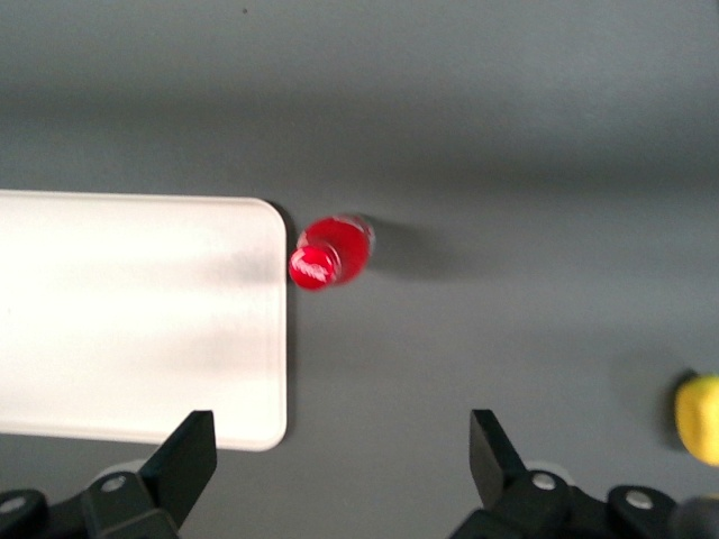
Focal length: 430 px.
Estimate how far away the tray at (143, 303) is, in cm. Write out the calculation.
Actual size ~ 26.8 cm
Edges: (138, 441), (146, 196)
Size in pixels = sqrt((146 - 138)**2 + (441 - 196)**2) = 245 px
Distance = focal length * actual size / size in pixels = 430 * 26.8 / 245 = 47.0 cm
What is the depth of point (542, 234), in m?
0.413
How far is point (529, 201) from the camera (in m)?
0.409
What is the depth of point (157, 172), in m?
0.426
